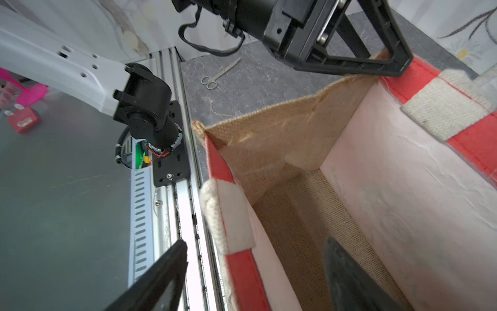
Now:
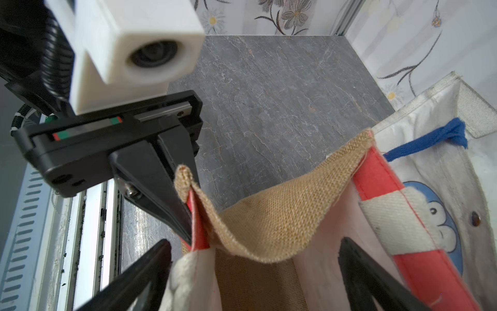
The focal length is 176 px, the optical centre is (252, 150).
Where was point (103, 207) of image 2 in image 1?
[193, 213]
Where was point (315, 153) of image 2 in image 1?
hidden
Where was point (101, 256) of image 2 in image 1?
[199, 255]
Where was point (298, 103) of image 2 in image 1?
hidden
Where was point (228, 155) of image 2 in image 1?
hidden
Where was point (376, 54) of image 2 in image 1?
[431, 14]
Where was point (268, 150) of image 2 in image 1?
hidden
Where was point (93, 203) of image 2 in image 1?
[184, 210]
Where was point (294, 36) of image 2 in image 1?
hidden
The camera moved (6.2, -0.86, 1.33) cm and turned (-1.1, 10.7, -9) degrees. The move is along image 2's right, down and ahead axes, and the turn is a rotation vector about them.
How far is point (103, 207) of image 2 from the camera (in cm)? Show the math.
Same point in image 1: (193, 213)
Lens distortion: small
Without the rotation = (193, 213) rotated by (1.1, -10.7, 9) degrees = (144, 201)
Disparity in x = 144 − 103 = 41 px
Pixels from centre = 144 − 252 = -108 px
Depth = (focal length × move right − pixels from centre × move ahead) ÷ disparity = (176 × 6.2 − (-108) × 1.33) ÷ 41 = (1091.2 − (-143.64)) ÷ 41 = 1234.84 ÷ 41 = 30.1 cm
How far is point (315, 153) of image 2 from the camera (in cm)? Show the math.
Same point in image 1: hidden, so can't triangulate
Estimated depth ≈ 41.3 cm
